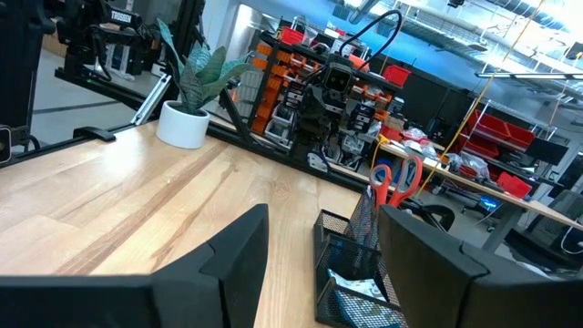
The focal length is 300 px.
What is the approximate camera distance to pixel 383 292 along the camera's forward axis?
39.8 centimetres

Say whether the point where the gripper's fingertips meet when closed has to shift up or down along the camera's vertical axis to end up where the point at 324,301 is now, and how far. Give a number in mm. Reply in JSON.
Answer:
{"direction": "down", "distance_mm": 136}

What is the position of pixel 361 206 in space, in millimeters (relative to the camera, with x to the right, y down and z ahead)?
(108, 65, 464)

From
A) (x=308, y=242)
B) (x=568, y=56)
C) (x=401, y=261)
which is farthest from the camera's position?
(x=568, y=56)

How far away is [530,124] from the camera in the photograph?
182.39 inches

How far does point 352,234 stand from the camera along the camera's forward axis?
46.1 centimetres

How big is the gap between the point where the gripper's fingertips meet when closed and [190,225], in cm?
31.8

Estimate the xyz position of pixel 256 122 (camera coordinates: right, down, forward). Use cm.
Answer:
(-34.2, -39.7, 273.1)

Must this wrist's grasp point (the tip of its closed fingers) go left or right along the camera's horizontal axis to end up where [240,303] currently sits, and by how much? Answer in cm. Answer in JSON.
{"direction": "left", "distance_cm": 2.3}

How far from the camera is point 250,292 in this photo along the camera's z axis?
0.256 ft

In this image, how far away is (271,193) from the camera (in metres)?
0.568

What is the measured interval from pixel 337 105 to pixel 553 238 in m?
3.121

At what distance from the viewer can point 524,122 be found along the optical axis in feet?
15.238

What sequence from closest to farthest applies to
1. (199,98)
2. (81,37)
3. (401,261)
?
1. (401,261)
2. (199,98)
3. (81,37)

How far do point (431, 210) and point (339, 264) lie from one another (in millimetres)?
479

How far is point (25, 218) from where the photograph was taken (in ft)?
0.968

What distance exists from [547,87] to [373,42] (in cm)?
276.9

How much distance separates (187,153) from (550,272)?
10.299ft

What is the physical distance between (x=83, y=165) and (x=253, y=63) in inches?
100.50

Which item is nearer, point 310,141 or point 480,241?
point 310,141

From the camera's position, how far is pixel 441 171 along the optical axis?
7.329ft

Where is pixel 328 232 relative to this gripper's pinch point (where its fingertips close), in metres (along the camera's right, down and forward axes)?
(0.048, 0.093, 0.373)

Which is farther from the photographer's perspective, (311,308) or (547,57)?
(547,57)

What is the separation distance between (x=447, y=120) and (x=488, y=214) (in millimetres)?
1523

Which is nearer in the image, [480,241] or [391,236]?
[391,236]

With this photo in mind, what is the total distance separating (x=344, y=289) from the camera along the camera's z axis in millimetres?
309

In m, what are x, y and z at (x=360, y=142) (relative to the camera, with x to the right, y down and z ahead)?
(0.530, -0.178, 2.316)
